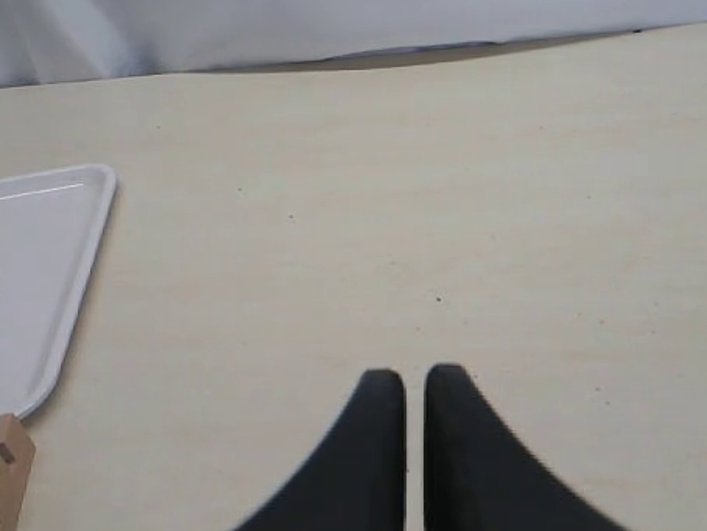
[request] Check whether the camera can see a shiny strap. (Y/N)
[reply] N
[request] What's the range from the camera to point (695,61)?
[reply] 58.6 cm
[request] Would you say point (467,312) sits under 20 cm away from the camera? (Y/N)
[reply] N
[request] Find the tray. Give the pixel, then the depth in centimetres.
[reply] (30,307), 44.9 cm
